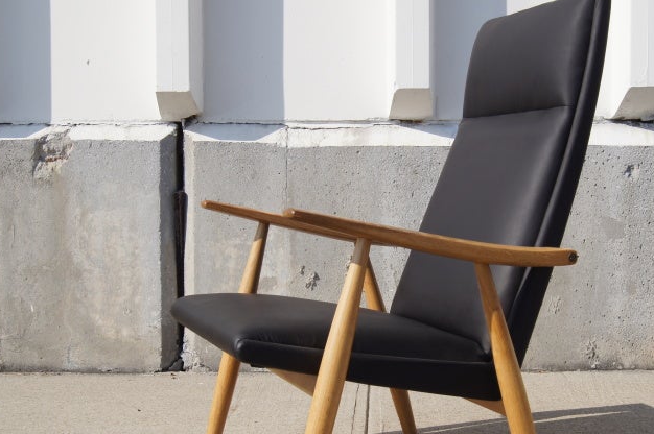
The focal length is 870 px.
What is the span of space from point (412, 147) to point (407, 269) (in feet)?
3.83

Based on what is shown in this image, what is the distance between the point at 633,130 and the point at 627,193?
272mm

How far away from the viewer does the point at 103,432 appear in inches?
111

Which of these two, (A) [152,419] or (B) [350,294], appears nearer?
(B) [350,294]

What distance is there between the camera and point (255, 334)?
185 centimetres

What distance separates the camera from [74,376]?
3.71 metres

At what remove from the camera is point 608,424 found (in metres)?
2.76

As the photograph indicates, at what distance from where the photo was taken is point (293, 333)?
6.18 feet

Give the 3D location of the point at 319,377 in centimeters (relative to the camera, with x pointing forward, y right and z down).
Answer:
(180, -2, 33)

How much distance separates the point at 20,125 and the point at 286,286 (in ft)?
4.42

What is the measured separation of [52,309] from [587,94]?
2.53 meters

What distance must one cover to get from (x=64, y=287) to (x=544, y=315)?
2044 millimetres

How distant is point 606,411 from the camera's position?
2.93 m

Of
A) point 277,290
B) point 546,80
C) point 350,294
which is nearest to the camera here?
point 350,294

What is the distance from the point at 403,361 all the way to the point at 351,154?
6.27ft

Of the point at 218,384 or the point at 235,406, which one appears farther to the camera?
the point at 235,406

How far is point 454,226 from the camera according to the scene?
8.03 ft

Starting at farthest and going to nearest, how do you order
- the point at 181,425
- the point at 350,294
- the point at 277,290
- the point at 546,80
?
the point at 277,290 > the point at 181,425 > the point at 546,80 > the point at 350,294

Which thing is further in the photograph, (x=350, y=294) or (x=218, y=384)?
(x=218, y=384)

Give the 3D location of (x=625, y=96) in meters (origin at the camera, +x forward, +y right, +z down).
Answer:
(3.61, 1.24, -0.50)

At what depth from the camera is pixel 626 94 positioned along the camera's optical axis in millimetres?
3605

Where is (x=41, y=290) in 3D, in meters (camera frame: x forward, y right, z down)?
(3.79, -1.22, 0.32)

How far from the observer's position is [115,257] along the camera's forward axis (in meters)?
3.77
